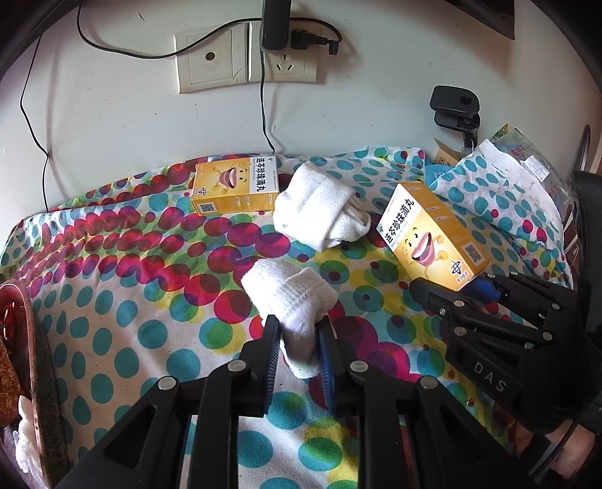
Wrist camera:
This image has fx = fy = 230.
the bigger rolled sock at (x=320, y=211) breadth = 7.1 centimeters
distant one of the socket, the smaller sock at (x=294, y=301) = the socket
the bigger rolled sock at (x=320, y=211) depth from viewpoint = 17.0 centimeters
